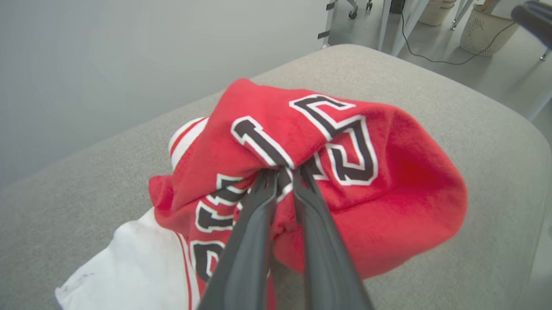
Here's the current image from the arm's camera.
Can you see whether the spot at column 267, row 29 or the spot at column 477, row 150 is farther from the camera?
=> the spot at column 267, row 29
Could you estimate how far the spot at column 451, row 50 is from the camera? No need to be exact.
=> 1500 millimeters
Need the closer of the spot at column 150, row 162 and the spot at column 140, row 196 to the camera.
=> the spot at column 140, row 196
